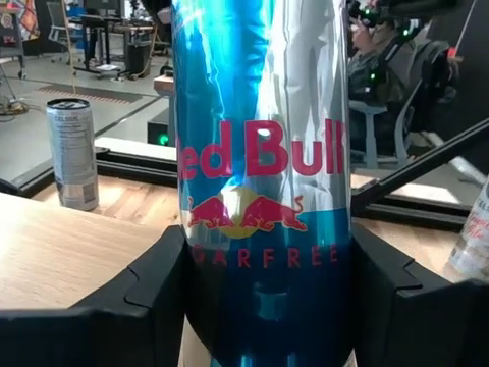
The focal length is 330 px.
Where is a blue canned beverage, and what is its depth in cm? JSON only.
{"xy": [260, 50], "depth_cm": 7.6}
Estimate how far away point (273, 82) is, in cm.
7.6
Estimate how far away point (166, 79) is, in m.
1.608
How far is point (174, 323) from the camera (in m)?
0.065
